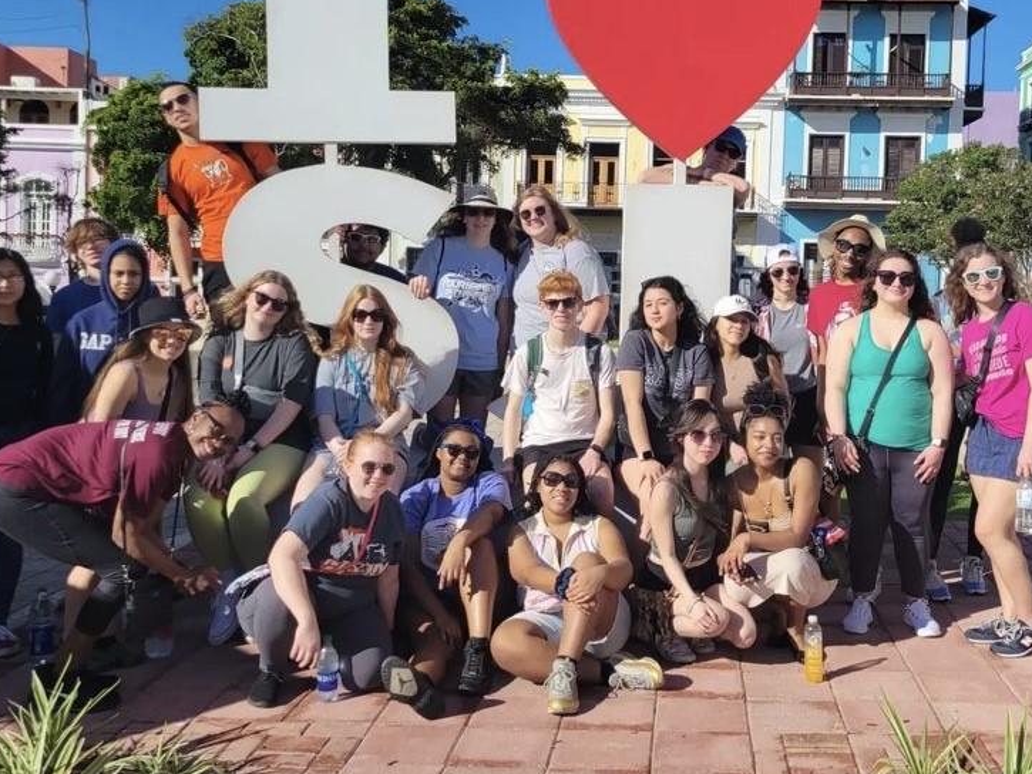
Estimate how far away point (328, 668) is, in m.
3.557
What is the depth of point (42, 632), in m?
3.928
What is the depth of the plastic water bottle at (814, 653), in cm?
369.3
